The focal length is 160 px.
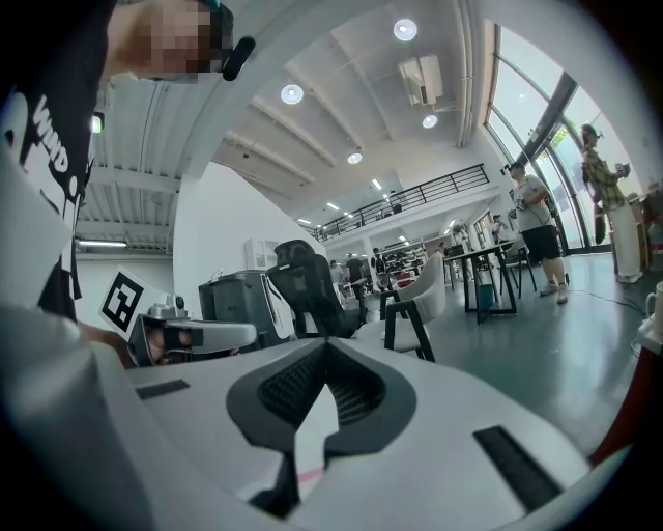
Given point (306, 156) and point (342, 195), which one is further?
point (342, 195)

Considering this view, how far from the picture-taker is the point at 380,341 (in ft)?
2.184

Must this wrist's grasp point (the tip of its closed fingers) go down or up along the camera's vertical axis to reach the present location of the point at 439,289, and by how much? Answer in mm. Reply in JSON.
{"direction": "down", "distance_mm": 66}

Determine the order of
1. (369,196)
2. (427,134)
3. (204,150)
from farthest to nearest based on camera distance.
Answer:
(369,196) > (427,134) > (204,150)

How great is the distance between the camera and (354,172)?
597.6 centimetres

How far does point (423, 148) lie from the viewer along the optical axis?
4648 millimetres

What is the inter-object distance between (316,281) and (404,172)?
6.258 metres

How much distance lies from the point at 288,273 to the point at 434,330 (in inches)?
64.97

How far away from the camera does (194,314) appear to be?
122.8 cm

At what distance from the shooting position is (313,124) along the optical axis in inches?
173.22

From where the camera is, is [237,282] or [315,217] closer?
[237,282]

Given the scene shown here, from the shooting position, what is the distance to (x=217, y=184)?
2415mm

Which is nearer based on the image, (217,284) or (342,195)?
(217,284)

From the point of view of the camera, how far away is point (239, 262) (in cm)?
258.0

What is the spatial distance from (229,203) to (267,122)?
3.738 meters

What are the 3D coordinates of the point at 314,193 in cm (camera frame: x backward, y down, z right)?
(-693.7, -323.6, -82.8)

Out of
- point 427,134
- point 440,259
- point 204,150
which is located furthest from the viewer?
point 427,134

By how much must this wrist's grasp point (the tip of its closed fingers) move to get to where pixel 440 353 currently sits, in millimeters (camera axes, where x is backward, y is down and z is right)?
(-913, 689, 896)

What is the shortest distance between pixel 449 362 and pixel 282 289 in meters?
1.337

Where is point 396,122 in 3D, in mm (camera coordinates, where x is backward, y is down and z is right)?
(-4131, -4862, 2234)

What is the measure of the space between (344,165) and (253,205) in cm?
467.7

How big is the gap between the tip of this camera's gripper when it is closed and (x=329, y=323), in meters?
0.988

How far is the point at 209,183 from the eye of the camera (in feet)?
7.433

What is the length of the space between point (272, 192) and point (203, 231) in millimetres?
5402

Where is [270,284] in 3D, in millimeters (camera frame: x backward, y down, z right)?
(-1695, 252, -695)

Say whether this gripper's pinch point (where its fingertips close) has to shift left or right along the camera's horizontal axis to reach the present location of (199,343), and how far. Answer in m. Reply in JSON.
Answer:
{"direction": "left", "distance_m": 0.131}

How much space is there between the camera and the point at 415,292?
0.884 metres
